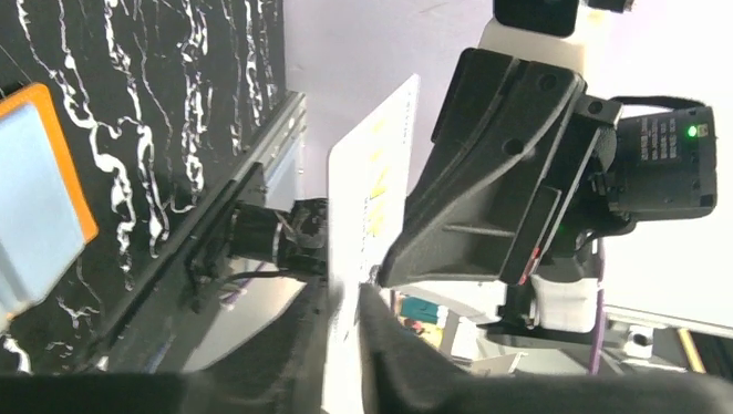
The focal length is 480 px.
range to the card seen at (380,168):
14.3cm
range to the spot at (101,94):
30.1cm
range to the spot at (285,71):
66.6cm
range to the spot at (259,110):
58.7cm
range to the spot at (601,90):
65.3cm
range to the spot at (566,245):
31.8cm
